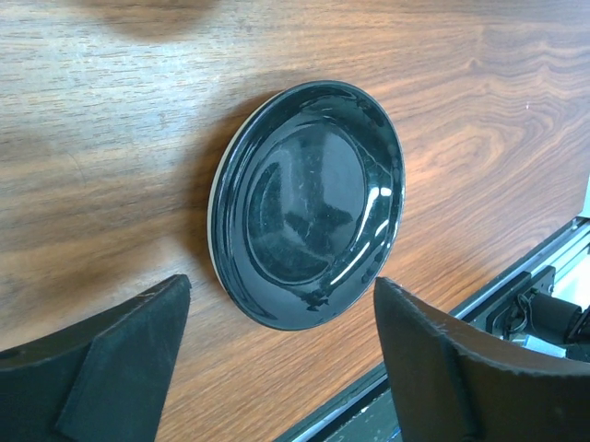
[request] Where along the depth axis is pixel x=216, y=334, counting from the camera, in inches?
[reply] Around 9 inches.
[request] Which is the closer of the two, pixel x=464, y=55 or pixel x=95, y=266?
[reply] Pixel x=95, y=266.
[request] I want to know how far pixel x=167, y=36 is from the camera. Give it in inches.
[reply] Around 6 inches.
